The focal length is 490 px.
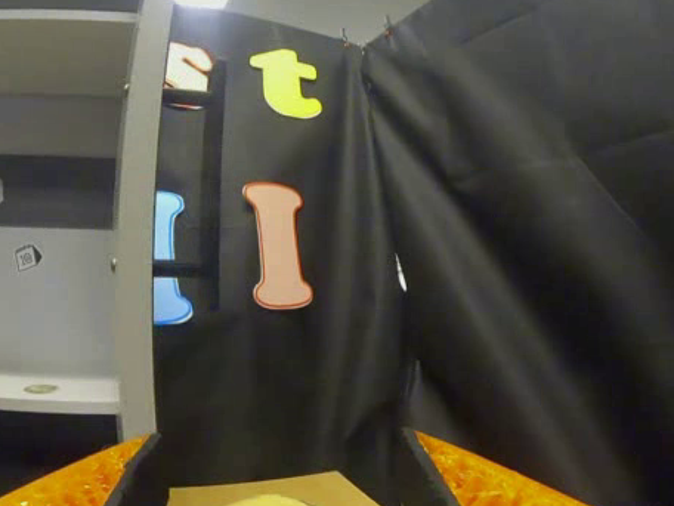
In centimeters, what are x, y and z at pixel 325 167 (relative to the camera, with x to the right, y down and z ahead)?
(-2.5, -23.9, 115.7)

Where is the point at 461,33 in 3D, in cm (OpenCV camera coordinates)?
(33.2, -62.1, 105.3)

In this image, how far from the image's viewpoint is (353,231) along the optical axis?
1140mm

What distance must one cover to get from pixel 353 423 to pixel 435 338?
0.298m

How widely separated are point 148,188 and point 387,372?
3.309 feet

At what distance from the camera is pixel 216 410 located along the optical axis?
0.900m

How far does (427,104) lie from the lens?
3.746 ft

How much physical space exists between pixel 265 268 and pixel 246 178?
23.2cm

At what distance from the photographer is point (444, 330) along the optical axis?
1.030 meters

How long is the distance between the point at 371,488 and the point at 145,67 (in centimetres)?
119.0

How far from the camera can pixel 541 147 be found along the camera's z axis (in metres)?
0.887

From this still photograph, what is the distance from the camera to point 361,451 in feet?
3.499

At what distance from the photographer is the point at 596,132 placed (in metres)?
0.796

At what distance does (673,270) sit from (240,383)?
0.874 m

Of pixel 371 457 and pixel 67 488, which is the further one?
pixel 371 457

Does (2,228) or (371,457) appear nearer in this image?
(2,228)

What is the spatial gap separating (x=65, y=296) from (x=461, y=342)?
78.3 centimetres

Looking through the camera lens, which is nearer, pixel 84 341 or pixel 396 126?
pixel 84 341

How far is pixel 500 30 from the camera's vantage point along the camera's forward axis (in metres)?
0.965

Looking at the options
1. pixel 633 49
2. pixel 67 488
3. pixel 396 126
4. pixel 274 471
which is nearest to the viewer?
pixel 67 488

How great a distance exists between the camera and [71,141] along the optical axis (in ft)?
2.201

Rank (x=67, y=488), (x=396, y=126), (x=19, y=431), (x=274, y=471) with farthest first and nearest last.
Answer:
(x=396, y=126), (x=274, y=471), (x=19, y=431), (x=67, y=488)

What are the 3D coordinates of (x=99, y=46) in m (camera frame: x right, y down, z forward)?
(-0.311, -0.316, 0.521)
